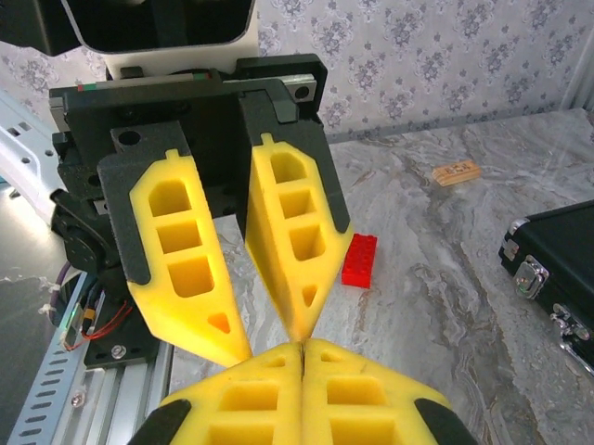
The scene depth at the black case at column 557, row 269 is 12.6 in.
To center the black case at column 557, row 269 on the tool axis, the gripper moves 9.1 in right and 4.0 in down.
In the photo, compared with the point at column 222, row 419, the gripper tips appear higher.
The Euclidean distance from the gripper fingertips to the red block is 12.4 in.
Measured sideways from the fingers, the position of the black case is 9.1 in right.
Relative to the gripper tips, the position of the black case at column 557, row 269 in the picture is higher.
